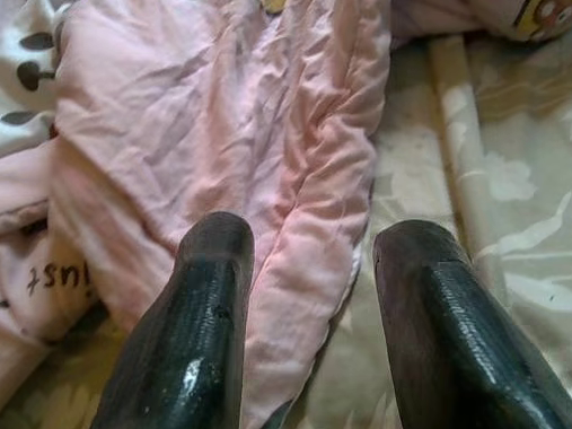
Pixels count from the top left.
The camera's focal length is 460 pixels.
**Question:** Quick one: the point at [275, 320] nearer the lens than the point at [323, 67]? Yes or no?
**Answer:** yes

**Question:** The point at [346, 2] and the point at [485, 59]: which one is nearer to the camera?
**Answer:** the point at [346, 2]

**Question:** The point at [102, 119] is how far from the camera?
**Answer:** 237 mm

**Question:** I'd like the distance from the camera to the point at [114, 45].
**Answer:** 265 mm

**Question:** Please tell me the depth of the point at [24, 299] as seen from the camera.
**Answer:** 239 mm

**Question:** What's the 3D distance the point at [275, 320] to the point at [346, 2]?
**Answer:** 211 mm

